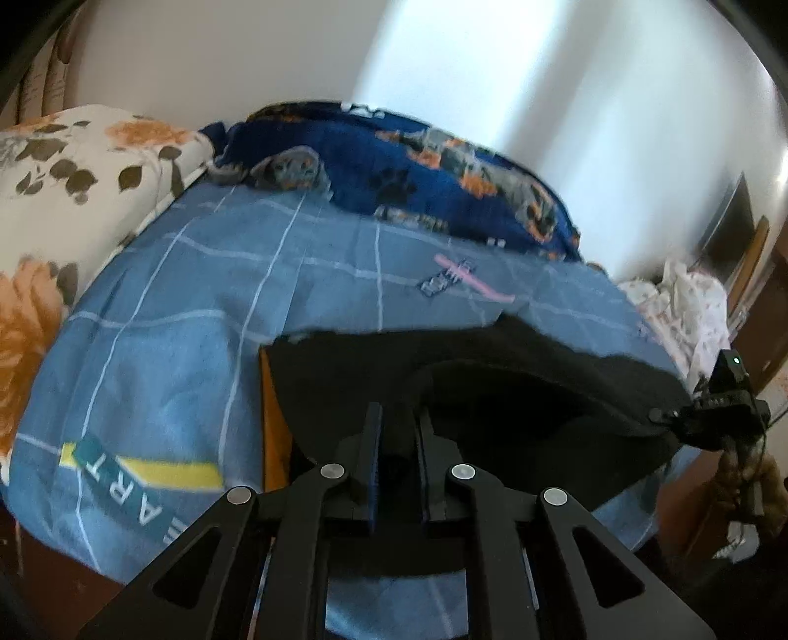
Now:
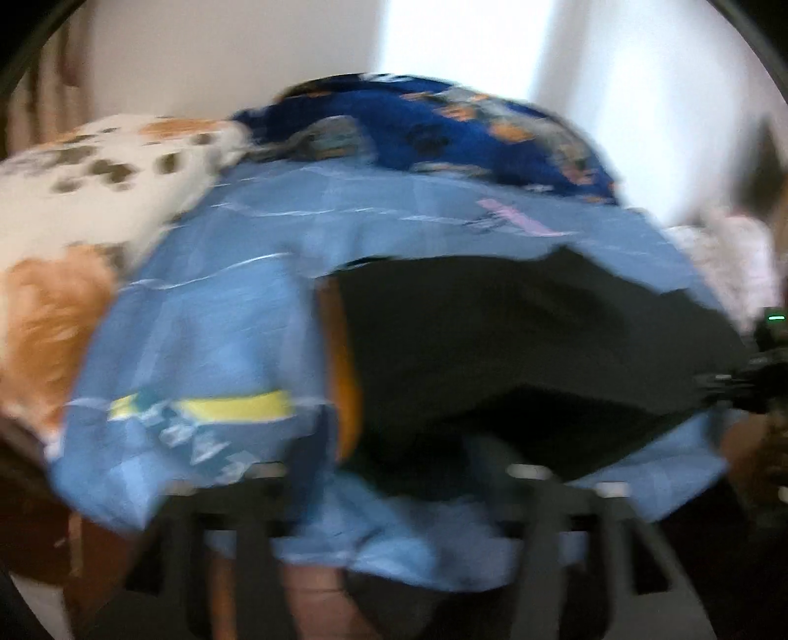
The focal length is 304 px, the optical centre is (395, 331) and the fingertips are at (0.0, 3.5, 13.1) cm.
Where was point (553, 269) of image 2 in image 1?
[497, 338]
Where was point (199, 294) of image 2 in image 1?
[143, 341]
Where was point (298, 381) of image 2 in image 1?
[233, 453]
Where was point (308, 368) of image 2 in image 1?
[242, 443]
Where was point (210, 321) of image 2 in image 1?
[151, 374]
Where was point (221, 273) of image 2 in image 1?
[166, 320]
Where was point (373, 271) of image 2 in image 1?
[315, 345]
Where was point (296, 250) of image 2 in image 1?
[242, 304]
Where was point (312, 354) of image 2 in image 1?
[247, 428]
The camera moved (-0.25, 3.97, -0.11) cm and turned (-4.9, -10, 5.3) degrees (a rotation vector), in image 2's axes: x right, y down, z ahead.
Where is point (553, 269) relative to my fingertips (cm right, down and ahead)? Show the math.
Same point in image 1: (497, 338)
Lens distortion: too large to triangulate
Depth ~ 29.0 cm
Right of the camera ~ 17.0 cm
Down from the camera ~ -6.8 cm
Offset = (right, down, depth) - fingertips = (17.0, -6.8, 29.0) - (0.0, 3.5, 13.1) = (17.0, -10.3, 15.9) cm
Would the fingertips close on that exact spot? no
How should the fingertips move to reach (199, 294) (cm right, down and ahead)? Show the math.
Same point in image 1: (143, 341)
Lens distortion: too large to triangulate
Depth ~ 21.5 cm
Right of the camera ~ -16.4 cm
Down from the camera ~ -3.2 cm
Offset = (right, down, depth) - fingertips = (-16.4, -3.2, 21.5) - (0.0, 3.5, 13.1) = (-16.4, -6.7, 8.4) cm
Would the fingertips close on that exact spot? no
